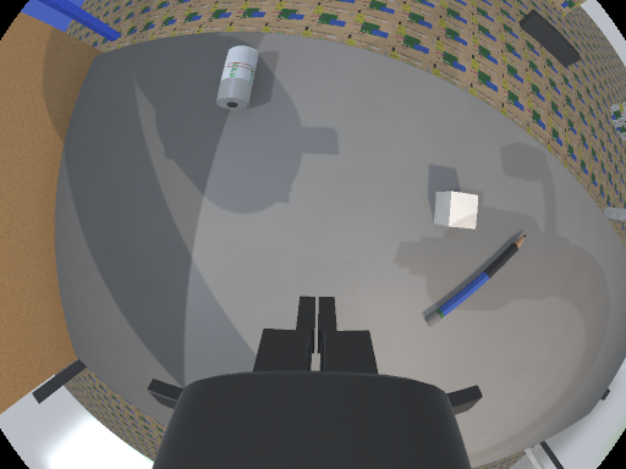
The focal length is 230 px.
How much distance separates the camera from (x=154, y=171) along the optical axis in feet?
0.576

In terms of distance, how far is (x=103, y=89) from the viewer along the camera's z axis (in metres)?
0.166

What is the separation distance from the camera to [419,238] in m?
0.168

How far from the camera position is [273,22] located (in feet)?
2.743

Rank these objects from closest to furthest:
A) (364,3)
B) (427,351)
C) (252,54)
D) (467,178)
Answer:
(252,54) < (467,178) < (427,351) < (364,3)

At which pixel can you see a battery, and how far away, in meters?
[237, 78], 0.136 meters

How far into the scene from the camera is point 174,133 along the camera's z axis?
169 mm

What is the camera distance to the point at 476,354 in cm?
18.0

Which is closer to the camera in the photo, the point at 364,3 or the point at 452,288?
the point at 452,288

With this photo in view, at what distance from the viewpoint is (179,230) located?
0.182m

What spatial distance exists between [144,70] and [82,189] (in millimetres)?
171

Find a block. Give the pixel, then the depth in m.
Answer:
[456,209], 0.139 m

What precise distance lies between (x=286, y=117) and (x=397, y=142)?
8.8 centimetres

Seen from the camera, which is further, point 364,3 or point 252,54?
point 364,3

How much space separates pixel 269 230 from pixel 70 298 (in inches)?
15.53

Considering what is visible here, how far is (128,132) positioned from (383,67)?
25.8 centimetres

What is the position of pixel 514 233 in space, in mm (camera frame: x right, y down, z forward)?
(192, -1, 160)

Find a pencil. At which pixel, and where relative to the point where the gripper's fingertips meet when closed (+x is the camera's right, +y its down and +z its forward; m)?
(473, 285), offset (0.138, 0.008, 0.056)

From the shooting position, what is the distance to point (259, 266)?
180 mm

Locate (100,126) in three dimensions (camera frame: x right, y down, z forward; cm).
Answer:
(-26.2, -13.3, 17.3)
